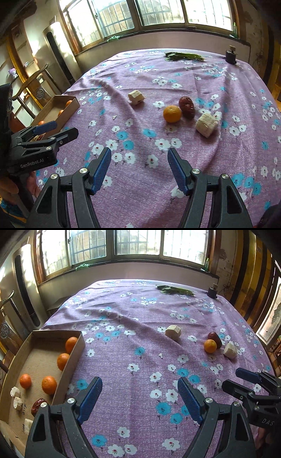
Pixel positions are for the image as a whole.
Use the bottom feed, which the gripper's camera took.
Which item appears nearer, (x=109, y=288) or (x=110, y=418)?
(x=110, y=418)

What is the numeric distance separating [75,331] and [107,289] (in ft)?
1.246

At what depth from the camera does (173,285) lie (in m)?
0.527

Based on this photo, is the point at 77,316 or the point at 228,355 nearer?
the point at 228,355

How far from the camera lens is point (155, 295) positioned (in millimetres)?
414

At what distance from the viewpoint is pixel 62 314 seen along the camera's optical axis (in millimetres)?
316

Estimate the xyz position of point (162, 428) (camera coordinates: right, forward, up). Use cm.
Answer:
(3.2, 12.5, -11.9)

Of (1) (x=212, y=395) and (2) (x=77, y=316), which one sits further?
(2) (x=77, y=316)

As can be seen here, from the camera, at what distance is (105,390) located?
0.540 ft

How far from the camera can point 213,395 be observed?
0.154m

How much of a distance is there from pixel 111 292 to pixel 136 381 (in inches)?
16.35

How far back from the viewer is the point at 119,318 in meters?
0.277

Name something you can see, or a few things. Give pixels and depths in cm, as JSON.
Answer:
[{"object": "cardboard tray", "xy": [70, 370], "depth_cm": 16.5}]

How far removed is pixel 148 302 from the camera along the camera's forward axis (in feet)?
1.218

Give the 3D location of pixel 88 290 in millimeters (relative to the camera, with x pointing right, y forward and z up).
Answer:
(-277, 464, 304)

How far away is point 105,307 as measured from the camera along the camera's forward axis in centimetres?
33.6

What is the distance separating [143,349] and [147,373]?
54 millimetres

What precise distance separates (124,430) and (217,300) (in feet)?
2.328
